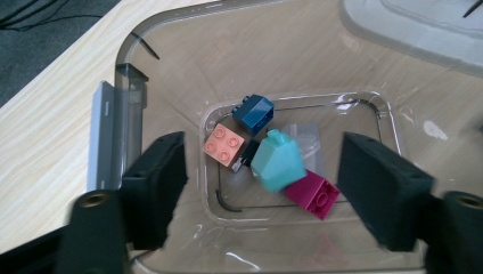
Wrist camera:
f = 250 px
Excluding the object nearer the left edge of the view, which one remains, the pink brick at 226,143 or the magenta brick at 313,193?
the magenta brick
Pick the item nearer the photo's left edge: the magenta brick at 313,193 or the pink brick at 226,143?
the pink brick
